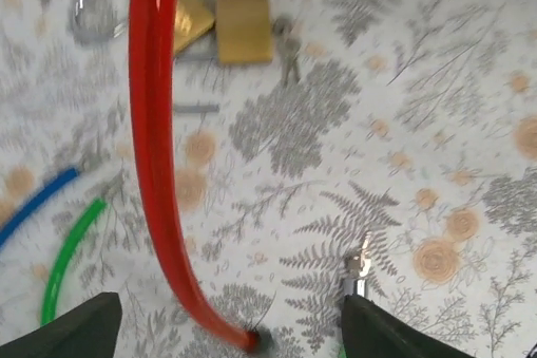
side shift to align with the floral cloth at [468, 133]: Right by 215 millimetres.
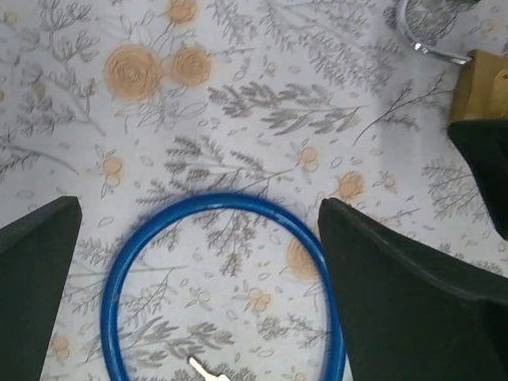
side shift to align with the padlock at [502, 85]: Right by 211 millimetres.
